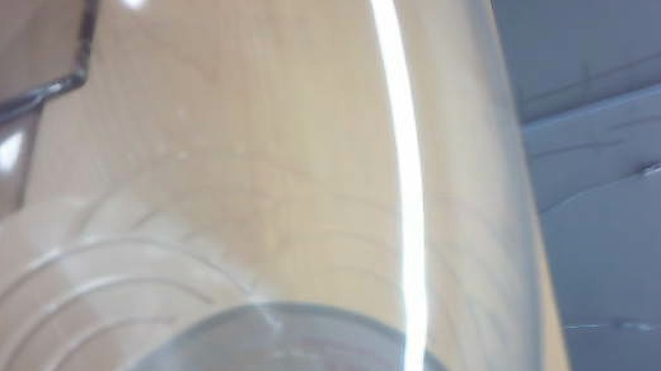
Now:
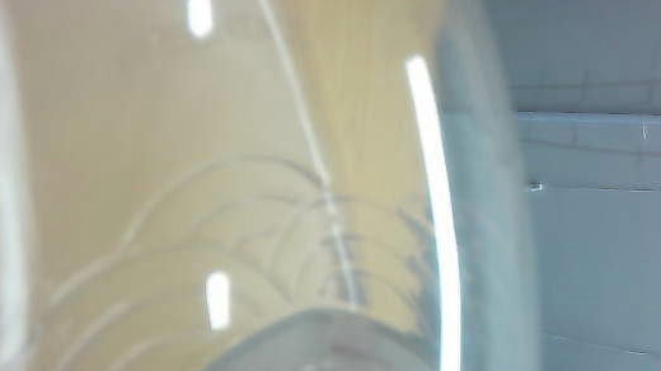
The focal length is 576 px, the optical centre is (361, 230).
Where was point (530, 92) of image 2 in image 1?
[620, 73]
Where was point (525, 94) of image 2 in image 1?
[615, 77]
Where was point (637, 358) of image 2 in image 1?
out of view
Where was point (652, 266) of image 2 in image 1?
out of view
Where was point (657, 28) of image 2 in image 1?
out of view
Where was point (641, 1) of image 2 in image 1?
out of view
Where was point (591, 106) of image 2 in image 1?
out of view
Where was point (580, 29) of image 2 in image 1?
out of view
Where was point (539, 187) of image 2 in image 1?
out of view
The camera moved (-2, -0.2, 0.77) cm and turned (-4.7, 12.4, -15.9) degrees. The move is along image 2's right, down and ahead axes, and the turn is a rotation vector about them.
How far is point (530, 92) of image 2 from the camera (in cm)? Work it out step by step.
Same point in image 1: (620, 73)
Lens distortion: small
Without the rotation = (620, 73) rotated by (4.7, -12.4, 15.9) degrees = (523, 92)
Parallax in x = 523 - 530 = -7 px, too small to triangulate
Depth by eye ~ 162.7 cm
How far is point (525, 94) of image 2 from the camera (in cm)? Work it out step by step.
Same point in image 1: (615, 77)
Lens distortion: small
Without the rotation = (615, 77) rotated by (4.7, -12.4, 15.9) degrees = (518, 95)
Parallax in x = 518 - 525 = -7 px, too small to triangulate
Depth by eye ~ 163.3 cm
